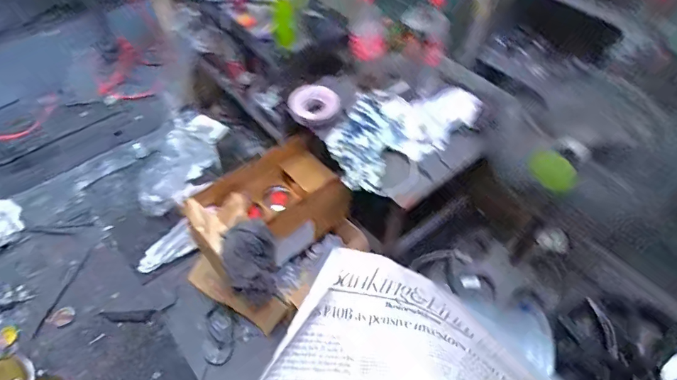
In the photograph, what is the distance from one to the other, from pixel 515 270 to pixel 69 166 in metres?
1.829

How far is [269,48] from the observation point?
55.18 inches

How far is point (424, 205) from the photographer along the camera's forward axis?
4.752 feet

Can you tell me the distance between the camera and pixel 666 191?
1211 millimetres

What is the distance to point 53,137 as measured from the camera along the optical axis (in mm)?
1861

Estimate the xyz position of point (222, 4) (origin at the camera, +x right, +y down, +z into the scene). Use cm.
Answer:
(-36.8, -58.8, 135.7)

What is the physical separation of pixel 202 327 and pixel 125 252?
438 mm

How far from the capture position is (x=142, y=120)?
2.001 m

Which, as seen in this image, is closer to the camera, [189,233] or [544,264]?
[544,264]

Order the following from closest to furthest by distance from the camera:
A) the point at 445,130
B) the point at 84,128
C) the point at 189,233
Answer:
the point at 445,130, the point at 189,233, the point at 84,128

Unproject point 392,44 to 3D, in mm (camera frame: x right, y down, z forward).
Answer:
(166, -452, 1327)

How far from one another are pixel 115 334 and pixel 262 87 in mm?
948

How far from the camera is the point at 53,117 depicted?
186.4cm

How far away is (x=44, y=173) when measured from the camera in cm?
183.4

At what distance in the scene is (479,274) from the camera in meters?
1.480

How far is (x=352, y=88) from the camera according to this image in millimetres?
1420

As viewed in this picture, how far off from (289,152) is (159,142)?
2.396ft

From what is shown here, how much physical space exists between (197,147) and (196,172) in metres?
0.112

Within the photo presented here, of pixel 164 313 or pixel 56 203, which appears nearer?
pixel 164 313

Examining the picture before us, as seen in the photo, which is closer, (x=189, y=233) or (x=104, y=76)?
(x=189, y=233)

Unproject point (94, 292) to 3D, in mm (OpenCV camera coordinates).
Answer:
(-834, 350, 1461)

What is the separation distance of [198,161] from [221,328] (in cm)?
69.3

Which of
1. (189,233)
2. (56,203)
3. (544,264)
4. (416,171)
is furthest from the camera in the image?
(56,203)
